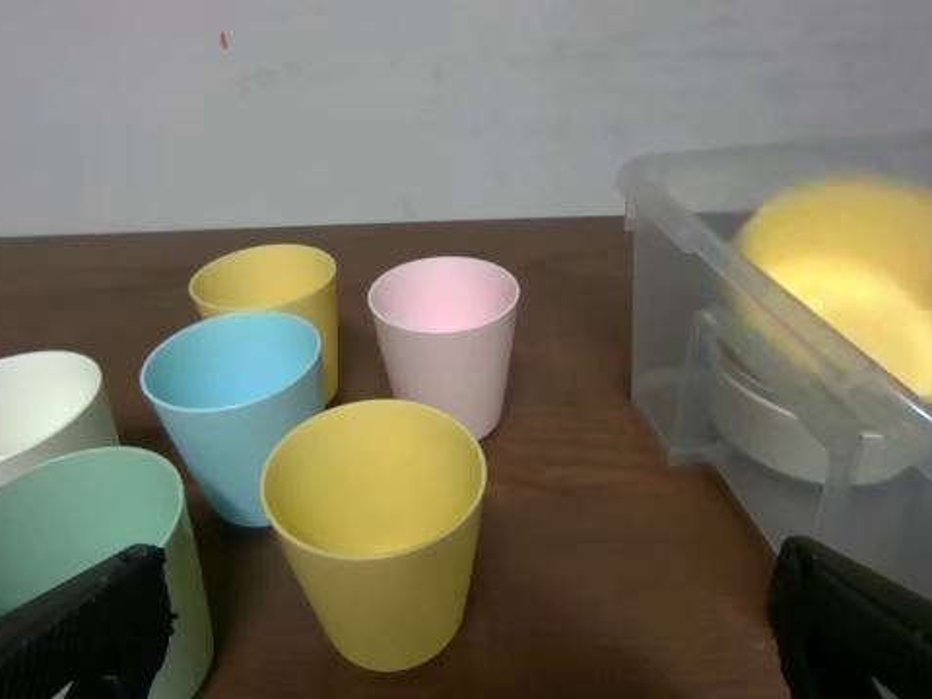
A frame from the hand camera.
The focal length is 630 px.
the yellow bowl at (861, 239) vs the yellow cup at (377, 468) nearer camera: the yellow cup
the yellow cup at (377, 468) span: 9.7 centimeters
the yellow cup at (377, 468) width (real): 6.7 centimeters
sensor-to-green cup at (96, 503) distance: 23.3 centimeters
